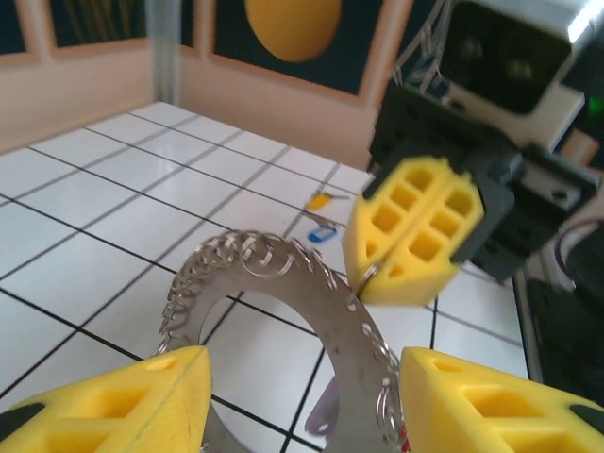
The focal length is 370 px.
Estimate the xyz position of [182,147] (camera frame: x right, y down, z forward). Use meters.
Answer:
(-0.198, -0.136, 0.626)

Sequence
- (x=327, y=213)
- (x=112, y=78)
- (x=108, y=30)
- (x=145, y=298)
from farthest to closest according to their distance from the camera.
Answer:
(x=112, y=78)
(x=108, y=30)
(x=327, y=213)
(x=145, y=298)

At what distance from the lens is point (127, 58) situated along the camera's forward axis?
2.302 feet

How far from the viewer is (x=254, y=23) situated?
0.69 meters

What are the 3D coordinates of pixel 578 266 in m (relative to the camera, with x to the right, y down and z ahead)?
(0.275, 0.038, 0.365)

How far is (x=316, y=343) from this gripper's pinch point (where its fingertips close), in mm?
274

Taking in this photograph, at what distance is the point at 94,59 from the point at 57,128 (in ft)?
0.45

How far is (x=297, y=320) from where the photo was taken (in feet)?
1.23

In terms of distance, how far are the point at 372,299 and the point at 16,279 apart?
0.36 metres

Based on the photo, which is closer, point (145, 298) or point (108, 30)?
point (145, 298)

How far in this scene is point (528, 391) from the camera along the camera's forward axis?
0.07 meters

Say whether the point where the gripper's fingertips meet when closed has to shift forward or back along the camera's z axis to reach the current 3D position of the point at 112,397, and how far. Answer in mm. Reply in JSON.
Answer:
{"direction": "back", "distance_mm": 21}

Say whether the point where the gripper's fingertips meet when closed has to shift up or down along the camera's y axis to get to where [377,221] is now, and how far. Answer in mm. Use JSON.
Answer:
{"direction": "up", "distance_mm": 37}

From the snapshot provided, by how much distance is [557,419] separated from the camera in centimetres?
6.0

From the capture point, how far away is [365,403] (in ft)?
0.50

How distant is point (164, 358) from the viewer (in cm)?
8.4

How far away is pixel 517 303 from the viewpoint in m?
0.47

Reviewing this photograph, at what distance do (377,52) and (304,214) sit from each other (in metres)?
0.33

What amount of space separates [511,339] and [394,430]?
13.21 inches

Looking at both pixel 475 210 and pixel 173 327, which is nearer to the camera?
pixel 475 210

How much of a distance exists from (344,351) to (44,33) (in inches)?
25.38

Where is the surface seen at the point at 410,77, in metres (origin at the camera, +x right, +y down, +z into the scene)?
(0.188, -0.258, 0.636)

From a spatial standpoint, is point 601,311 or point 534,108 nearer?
point 534,108

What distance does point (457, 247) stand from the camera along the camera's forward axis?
0.14 meters

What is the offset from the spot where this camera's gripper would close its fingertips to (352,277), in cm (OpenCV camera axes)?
(2.0, -1.4, 5.9)

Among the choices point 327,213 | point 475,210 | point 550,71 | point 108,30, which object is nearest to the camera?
point 550,71

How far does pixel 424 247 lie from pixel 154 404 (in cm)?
11.7
